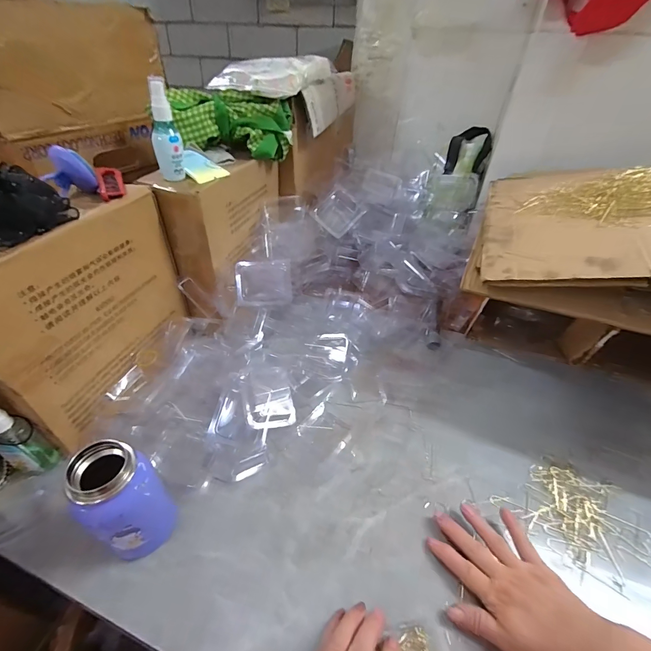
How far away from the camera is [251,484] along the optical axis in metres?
0.433

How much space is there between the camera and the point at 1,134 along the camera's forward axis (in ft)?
1.589

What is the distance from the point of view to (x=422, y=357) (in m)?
0.627

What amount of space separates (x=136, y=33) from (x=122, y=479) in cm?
72.3

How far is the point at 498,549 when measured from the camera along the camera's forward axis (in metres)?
0.368

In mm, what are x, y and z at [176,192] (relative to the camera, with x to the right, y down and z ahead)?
(-215, -189, 491)

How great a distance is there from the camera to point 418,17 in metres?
0.791

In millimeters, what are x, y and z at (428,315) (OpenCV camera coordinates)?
(205, -17, 692)

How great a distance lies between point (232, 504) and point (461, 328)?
51.4 centimetres

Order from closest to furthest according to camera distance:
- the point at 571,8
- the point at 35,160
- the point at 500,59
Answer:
the point at 35,160, the point at 571,8, the point at 500,59

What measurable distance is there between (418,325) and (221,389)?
0.373 metres

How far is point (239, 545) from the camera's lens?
38.0cm

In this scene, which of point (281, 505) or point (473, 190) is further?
point (473, 190)

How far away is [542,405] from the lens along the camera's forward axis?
0.572 metres

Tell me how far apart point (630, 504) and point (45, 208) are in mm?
789

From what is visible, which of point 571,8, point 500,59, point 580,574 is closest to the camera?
point 580,574

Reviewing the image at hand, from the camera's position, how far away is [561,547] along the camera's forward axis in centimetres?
40.3

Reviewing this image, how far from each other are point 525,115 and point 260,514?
2.881ft

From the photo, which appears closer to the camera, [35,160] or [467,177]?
[35,160]

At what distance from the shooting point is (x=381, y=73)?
2.856 feet

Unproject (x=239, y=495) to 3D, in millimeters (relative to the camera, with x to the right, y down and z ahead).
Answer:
(-110, 217, 423)

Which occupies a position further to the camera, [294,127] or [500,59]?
[500,59]

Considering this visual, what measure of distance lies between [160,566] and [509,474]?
44.9 centimetres
